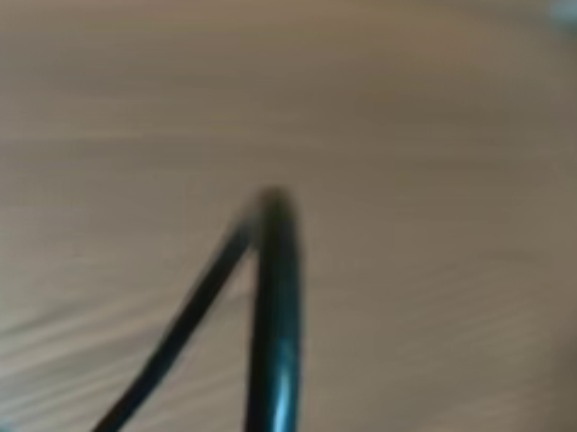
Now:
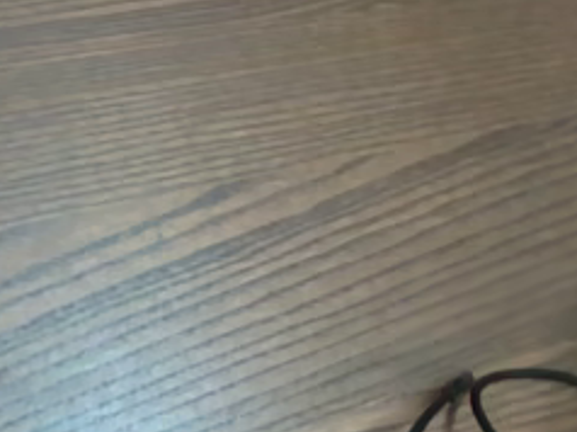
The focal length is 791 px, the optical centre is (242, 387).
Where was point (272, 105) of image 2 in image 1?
[111, 236]
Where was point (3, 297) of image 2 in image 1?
out of view
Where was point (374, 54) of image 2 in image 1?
[196, 201]
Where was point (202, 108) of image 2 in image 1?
[49, 232]
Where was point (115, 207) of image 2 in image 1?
out of view
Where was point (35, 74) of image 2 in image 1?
out of view
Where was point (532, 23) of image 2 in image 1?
[318, 190]
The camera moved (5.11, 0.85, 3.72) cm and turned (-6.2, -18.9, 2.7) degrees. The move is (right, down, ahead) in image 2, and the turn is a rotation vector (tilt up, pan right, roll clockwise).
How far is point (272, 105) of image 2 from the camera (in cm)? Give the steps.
Same point in image 1: (111, 236)
Lens distortion: small
With the camera's turn undone = (111, 236) rotated by (6.2, 18.9, -2.7) degrees = (365, 145)
Disparity in x = 365 - 272 = 93 px
Pixels from centre = 365 - 242 = 123 px
Depth = (focal length · move right - pixels from centre · move ahead) / disparity = (791 · 5.11 - 123 · 3.72) / 93 = (4042.01 - 457.56) / 93 = 3584.45 / 93 = 38.5 cm
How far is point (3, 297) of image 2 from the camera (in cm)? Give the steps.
Same point in image 1: out of view, so can't triangulate
Depth ≈ 33.2 cm
